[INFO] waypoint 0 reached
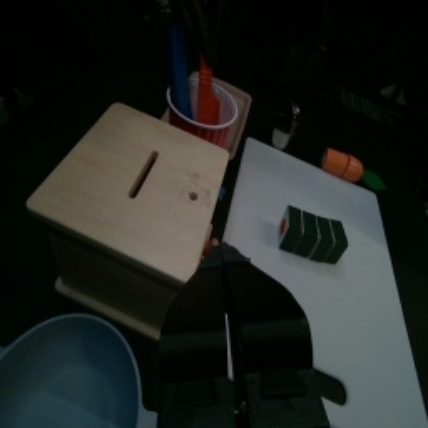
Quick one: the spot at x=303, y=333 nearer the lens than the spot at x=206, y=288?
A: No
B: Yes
B
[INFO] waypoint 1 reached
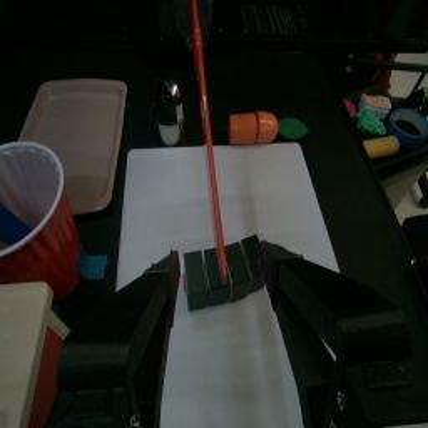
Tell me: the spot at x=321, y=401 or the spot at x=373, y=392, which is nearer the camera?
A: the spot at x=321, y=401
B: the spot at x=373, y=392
B
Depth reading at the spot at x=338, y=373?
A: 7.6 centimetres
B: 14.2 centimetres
A
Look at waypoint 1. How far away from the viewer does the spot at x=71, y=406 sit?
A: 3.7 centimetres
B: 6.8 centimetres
B
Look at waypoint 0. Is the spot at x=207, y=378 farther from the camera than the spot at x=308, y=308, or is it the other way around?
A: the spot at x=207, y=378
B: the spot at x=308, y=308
B
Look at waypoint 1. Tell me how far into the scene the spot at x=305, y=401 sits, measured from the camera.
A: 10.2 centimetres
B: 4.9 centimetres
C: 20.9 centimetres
A
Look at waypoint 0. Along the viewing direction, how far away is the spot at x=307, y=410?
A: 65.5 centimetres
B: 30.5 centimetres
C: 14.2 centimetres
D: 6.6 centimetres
D
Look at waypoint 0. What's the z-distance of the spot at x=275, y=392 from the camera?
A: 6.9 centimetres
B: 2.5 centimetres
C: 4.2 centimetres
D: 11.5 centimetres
A
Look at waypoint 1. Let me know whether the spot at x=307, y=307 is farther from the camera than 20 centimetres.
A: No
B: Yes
A
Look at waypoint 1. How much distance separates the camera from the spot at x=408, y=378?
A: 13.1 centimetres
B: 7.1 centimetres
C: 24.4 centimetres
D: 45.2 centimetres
B
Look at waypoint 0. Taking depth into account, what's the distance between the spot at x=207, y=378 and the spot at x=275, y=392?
1.8 centimetres
